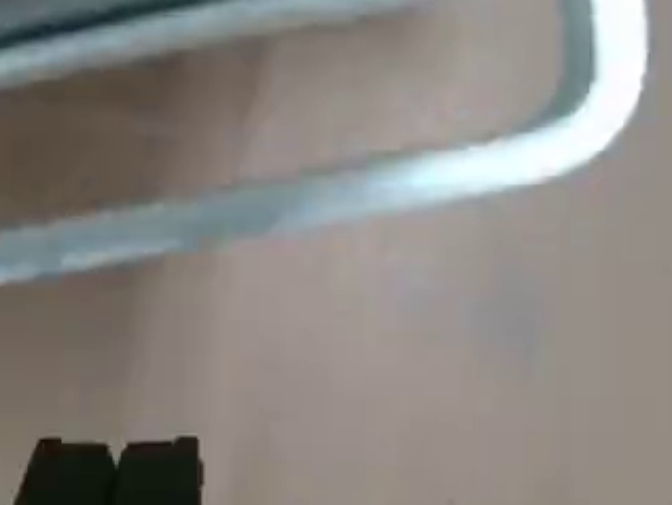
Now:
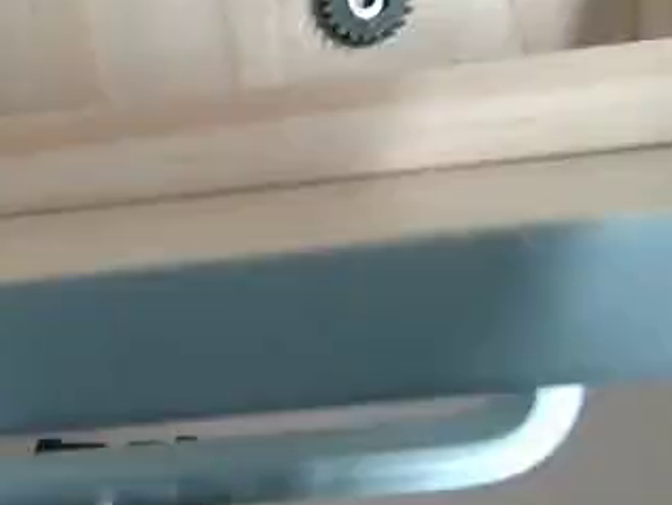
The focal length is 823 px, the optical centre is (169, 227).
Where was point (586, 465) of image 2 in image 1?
[641, 347]
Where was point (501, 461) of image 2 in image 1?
[566, 140]
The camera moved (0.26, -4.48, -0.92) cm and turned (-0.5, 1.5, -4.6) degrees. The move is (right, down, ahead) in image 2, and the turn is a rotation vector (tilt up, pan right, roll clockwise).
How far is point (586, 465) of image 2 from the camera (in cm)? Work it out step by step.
Same point in image 1: (641, 347)
Lens distortion: small
Without the rotation = (641, 347) rotated by (0.5, -1.5, 4.6) degrees = (602, 374)
Disparity in y = 374 - 465 = -91 px
Pixels from centre = 374 - 227 = 147 px
Depth = (focal length · move down - pixels from centre · move ahead) / disparity = (823 · (-4.48) - 147 · (-0.92)) / (-91) = (-3687.04 - (-135.24)) / (-91) = -3551.8 / (-91) = 39.0 cm
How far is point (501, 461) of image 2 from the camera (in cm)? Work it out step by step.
Same point in image 1: (566, 140)
Lens distortion: small
Without the rotation = (566, 140) rotated by (0.5, -1.5, 4.6) degrees = (546, 165)
Disparity in y = 165 - 461 = -296 px
Pixels from centre = 165 - 227 = -62 px
Depth = (focal length · move down - pixels from centre · move ahead) / disparity = (823 · (-4.48) - (-62) · (-0.92)) / (-296) = (-3687.04 - 57.04) / (-296) = -3744.08 / (-296) = 12.6 cm
